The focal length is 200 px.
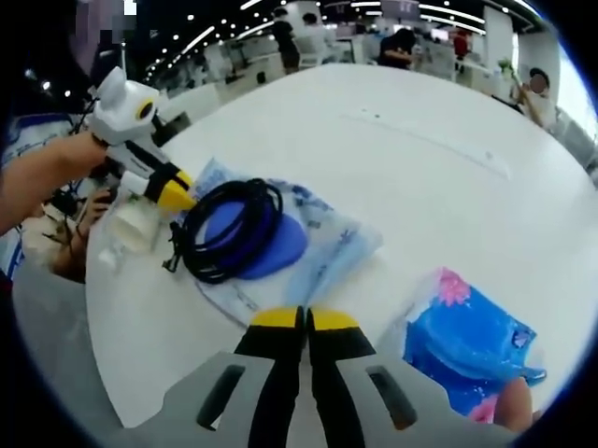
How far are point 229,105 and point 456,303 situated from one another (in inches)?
27.05

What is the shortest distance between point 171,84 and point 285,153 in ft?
17.24

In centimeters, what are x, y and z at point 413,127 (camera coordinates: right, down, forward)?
(17.2, -14.6, 25.1)

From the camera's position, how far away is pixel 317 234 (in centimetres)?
15.6

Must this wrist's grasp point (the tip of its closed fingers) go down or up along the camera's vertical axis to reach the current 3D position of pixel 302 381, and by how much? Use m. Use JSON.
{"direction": "down", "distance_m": 0.048}

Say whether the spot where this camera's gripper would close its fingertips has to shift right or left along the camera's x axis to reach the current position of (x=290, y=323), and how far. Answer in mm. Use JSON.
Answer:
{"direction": "left", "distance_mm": 17}

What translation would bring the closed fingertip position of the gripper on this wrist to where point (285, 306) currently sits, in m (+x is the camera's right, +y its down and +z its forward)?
(-0.024, 0.006, 0.005)

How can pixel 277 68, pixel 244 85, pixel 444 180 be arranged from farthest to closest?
pixel 244 85 > pixel 277 68 > pixel 444 180

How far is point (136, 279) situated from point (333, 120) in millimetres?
369

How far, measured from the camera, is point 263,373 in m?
0.05

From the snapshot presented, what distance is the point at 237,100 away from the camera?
0.55 m

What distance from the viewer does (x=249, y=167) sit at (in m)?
0.25

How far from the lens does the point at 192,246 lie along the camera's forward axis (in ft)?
0.55

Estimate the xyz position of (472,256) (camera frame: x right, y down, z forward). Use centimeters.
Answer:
(14.2, 3.0, 12.0)

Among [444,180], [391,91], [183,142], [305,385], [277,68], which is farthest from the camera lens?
[277,68]

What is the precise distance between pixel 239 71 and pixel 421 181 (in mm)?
5474

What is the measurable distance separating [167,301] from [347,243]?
0.18 meters

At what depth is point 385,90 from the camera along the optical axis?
38.6 cm

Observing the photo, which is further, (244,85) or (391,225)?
(244,85)

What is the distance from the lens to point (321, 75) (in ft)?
1.89

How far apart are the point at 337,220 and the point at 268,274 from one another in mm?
68

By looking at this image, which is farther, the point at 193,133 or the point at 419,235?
the point at 193,133

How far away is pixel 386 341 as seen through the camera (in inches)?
4.07

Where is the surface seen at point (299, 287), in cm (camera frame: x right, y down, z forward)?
(-0.3, 4.9, 13.8)

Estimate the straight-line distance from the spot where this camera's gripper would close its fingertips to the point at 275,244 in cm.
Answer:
5.8

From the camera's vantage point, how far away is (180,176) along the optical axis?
8.19 inches

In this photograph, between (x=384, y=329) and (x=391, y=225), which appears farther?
(x=391, y=225)
